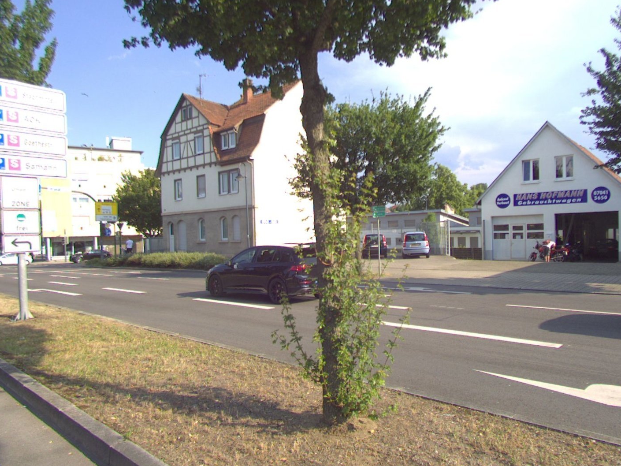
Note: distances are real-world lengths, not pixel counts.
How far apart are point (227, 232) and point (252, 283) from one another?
18542 mm

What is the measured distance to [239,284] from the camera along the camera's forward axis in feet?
38.2

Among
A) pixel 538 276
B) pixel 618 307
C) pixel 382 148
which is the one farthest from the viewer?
pixel 382 148

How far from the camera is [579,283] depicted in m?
13.3

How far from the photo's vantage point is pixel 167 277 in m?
23.3

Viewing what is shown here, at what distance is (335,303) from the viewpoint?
419 inches

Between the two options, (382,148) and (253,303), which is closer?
(253,303)

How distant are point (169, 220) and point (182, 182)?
3.35 meters

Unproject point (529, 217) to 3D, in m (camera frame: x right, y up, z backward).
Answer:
(13.38, 0.92, -26.38)

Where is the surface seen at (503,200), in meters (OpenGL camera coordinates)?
(12.12, 1.98, -27.13)

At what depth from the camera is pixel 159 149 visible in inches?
1348

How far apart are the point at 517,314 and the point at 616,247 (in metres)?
24.7

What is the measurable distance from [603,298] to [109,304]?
12352mm

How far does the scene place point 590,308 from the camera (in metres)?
8.98

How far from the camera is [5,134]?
8385mm

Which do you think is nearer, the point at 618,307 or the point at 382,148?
the point at 618,307

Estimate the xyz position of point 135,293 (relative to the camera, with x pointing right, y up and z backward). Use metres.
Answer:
(-5.68, -1.92, -14.53)

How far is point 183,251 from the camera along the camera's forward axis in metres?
33.4

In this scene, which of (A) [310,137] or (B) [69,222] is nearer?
(A) [310,137]

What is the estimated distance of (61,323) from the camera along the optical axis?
7.99 meters

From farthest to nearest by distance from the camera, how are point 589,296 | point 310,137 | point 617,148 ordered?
point 617,148
point 589,296
point 310,137

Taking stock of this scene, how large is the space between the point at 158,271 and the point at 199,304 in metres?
18.1

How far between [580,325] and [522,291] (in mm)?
5242
